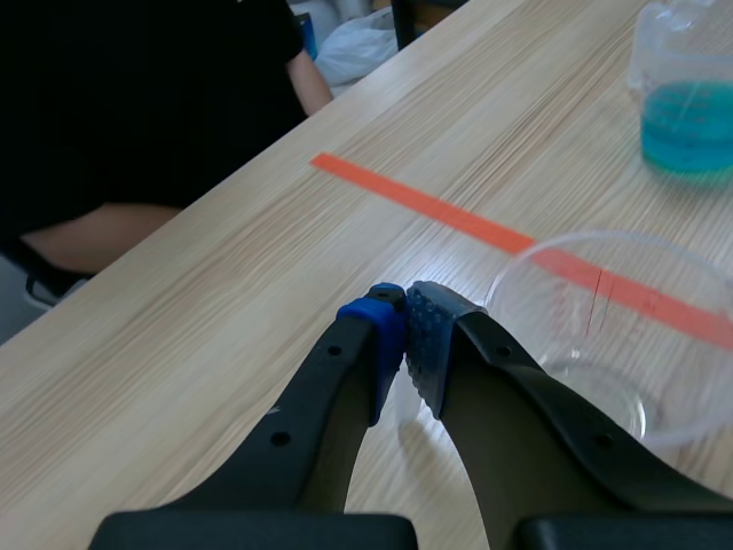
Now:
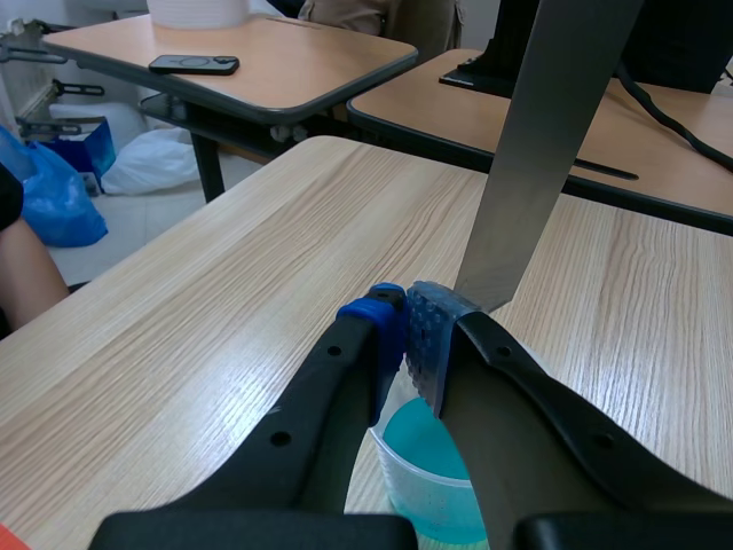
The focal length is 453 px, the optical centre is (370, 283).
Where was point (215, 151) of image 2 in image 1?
[414, 24]
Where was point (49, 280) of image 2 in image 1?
[327, 93]
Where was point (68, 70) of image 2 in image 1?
out of view
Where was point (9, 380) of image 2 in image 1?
[343, 116]
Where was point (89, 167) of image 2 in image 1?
hidden
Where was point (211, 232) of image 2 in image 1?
[462, 26]
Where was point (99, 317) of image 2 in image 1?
[390, 83]
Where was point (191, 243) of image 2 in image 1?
[447, 35]
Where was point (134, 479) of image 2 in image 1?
[442, 156]
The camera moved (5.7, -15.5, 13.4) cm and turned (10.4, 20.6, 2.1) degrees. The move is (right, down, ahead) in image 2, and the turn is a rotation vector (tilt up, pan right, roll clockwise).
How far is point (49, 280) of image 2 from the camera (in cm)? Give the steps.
Same point in image 1: (327, 93)
Lens distortion: small
With the camera's turn undone = (327, 93) rotated by (-10.4, -20.6, -2.1) degrees = (151, 175)
Parallax in y = 175 − 280 = -105 px
Pixels from centre = 175 − 283 = -108 px
Depth = (focal length × move down − pixels from centre × move ahead) / parallax = (453 × (-15.5) − (-108) × 13.4) / (-105) = (-7021.5 − (-1447.2)) / (-105) = -5574.3 / (-105) = 53.1 cm
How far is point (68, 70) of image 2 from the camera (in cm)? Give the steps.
Same point in image 1: out of view, so can't triangulate
Estimated depth ≈ 215.8 cm
